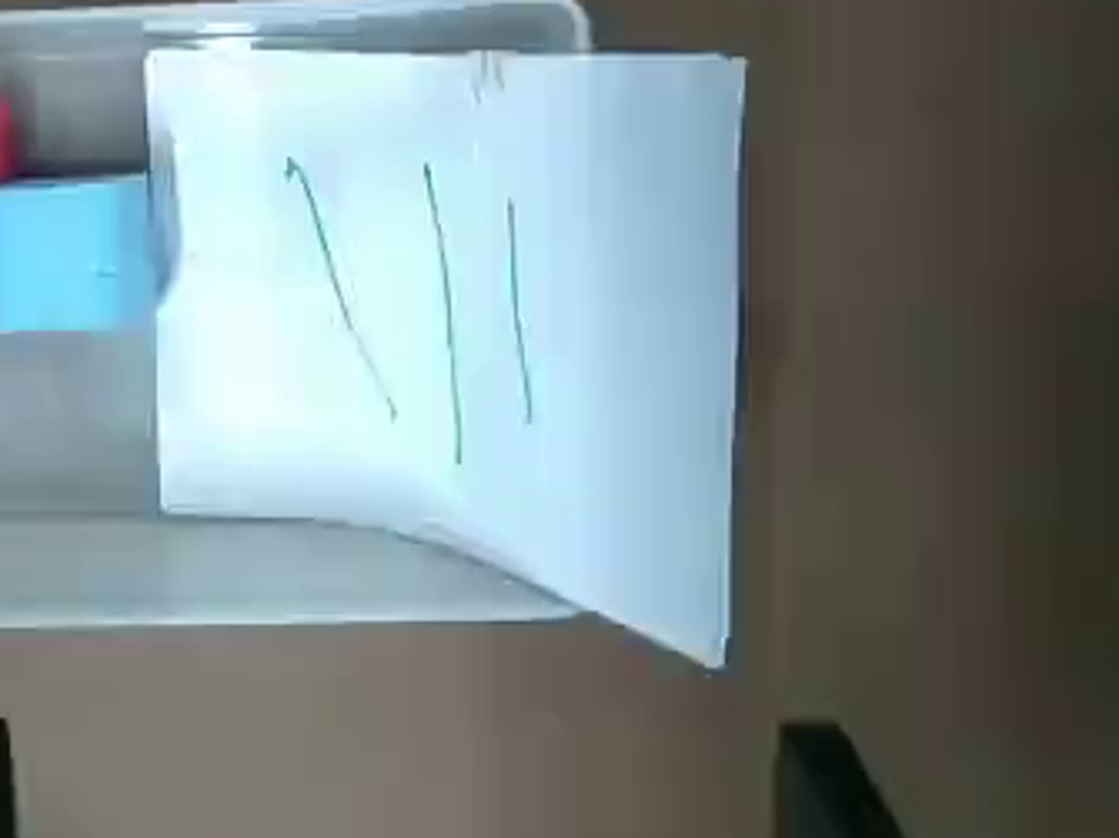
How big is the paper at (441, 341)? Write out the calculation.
Real span ≈ 21.5 cm
Endpoints: (438, 541), (446, 57)
Span in pixels = sqrt((446 - 438)^2 + (541 - 57)^2) = 484 px
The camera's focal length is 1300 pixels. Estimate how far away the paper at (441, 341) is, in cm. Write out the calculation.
Depth = focal length * real span / span in pixels = 1300 * 21.5 / 484 = 57.7 cm
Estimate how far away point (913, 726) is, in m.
0.625
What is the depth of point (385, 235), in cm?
58.3
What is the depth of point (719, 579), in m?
0.456
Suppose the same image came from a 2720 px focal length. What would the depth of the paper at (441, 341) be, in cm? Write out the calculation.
Depth = focal length * real span / span in pixels = 2720 * 21.5 / 484 = 120.8 cm
